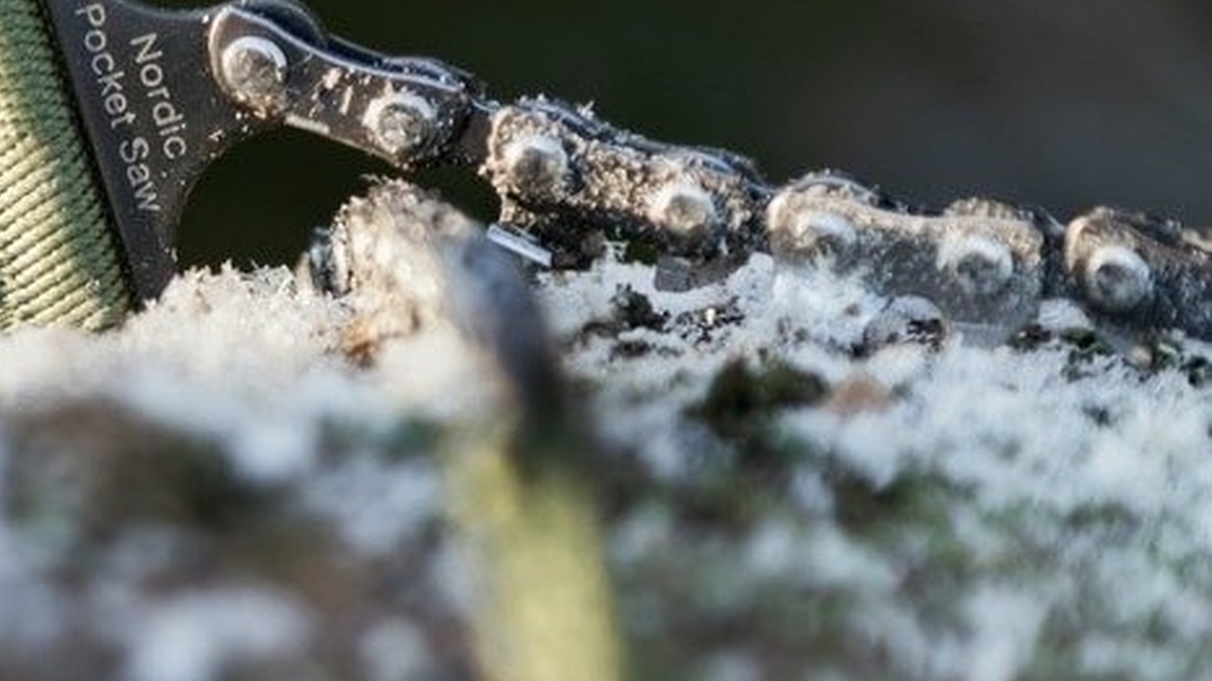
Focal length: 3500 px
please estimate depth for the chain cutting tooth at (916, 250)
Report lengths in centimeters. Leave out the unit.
22.1
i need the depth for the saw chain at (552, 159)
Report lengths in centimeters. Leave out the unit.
23.1
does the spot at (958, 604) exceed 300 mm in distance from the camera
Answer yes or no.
No.
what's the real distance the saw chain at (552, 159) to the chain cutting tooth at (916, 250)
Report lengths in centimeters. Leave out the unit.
2.6
